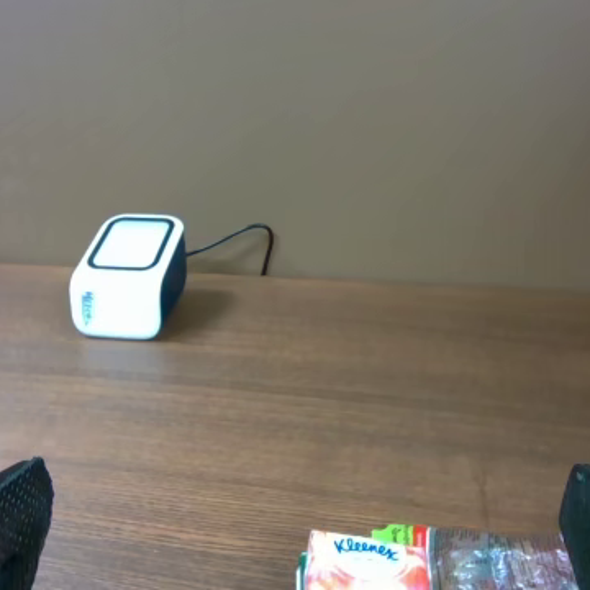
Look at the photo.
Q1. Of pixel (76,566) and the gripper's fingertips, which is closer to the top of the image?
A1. the gripper's fingertips

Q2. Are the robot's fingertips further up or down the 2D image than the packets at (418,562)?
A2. up

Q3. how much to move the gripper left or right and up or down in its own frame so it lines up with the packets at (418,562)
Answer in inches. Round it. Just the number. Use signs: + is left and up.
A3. [-2, -5]

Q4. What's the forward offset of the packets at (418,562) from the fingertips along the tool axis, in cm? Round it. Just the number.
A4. 9

